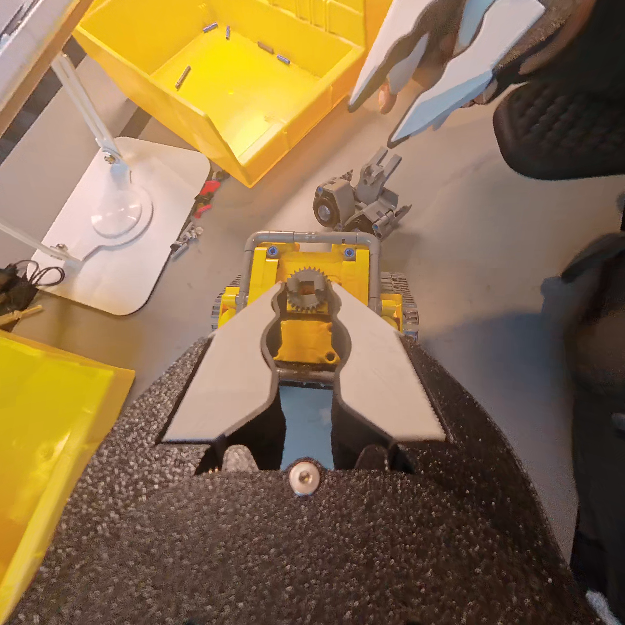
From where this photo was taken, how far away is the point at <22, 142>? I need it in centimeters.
37.9 centimeters
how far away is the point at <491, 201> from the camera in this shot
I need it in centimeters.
28.7 centimeters
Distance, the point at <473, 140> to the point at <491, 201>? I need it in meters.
0.084 meters
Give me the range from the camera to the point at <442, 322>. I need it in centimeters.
25.9 centimeters
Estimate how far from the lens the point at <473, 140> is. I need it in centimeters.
31.0 centimeters
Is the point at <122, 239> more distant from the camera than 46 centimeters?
No
